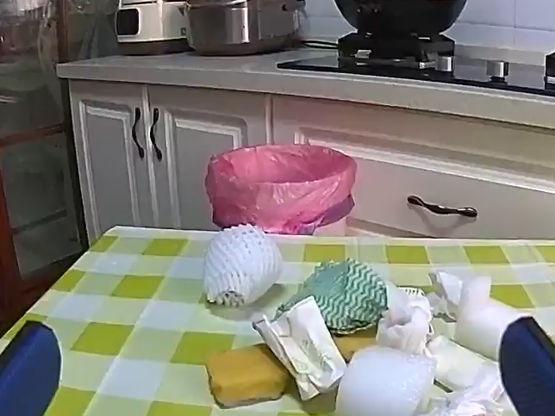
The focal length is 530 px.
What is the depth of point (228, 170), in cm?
93.4
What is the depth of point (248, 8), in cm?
135.2
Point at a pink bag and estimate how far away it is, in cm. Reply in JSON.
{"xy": [299, 187], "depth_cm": 78.7}
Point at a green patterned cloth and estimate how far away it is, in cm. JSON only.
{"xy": [347, 288], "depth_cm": 48.6}
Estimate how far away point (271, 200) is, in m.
0.795
